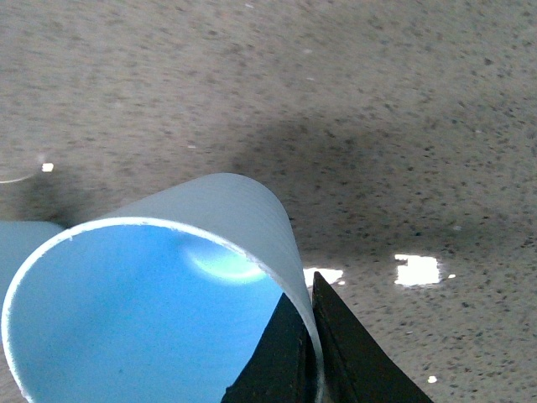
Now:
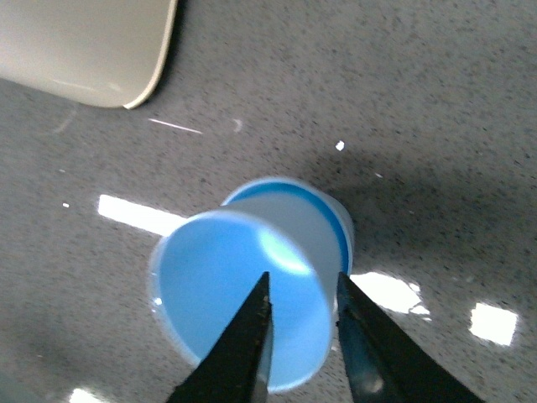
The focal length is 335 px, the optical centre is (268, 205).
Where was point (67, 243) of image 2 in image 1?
out of view
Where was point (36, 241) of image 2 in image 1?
out of view
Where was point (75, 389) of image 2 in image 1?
out of view
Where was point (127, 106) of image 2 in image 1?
out of view
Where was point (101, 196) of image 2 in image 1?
out of view
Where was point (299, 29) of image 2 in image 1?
out of view
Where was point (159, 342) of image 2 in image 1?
out of view
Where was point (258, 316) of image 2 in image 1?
on the gripper
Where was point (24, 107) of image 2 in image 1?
out of view
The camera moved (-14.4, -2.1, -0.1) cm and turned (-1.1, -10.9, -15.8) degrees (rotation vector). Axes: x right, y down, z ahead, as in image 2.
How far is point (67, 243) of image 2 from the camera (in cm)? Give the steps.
Match in image 1: out of view, so can't triangulate
Depth by eye: about 36.4 cm
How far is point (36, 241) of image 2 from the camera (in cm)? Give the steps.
Match in image 1: out of view, so can't triangulate
Depth by eye: about 38.9 cm
